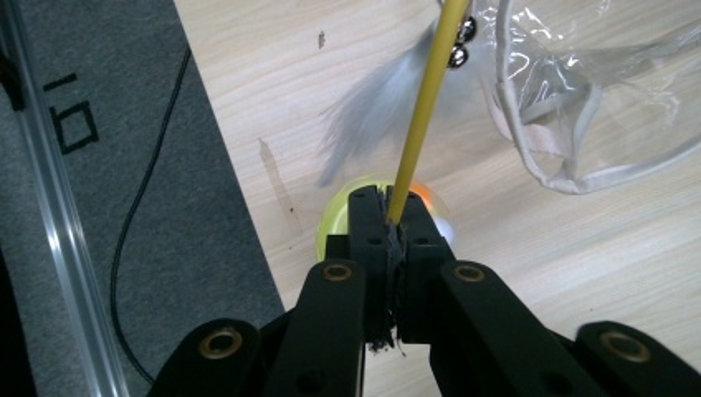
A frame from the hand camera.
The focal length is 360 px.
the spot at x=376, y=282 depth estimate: 8.9 cm
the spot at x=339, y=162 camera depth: 30.7 cm
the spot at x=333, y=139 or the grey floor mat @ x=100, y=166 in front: the spot at x=333, y=139
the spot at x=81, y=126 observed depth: 98.8 cm
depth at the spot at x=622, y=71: 30.2 cm
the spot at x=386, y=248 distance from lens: 9.0 cm
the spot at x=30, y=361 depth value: 94.0 cm
